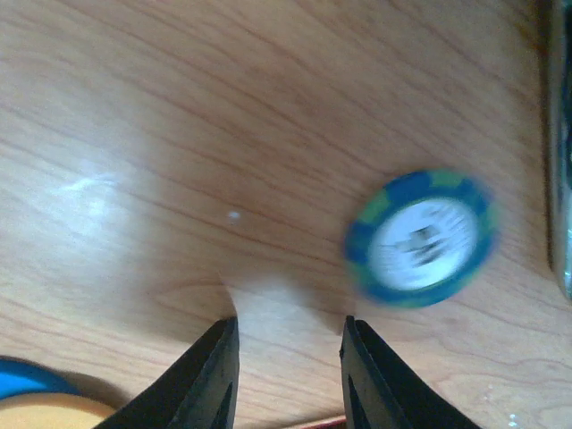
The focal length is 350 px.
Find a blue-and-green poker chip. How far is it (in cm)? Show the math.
Pixel: (422, 237)
Edges: (371, 298), (471, 179)
Size in the image = sqrt((471 - 371)^2 + (298 - 179)^2) = 155 px
Actual size: about 4.1 cm
Depth = focal length * actual size / size in the image = 350 * 4.1 / 155 = 9.3 cm
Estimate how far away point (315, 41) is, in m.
0.069
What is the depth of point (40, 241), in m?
0.079
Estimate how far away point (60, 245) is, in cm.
8.0
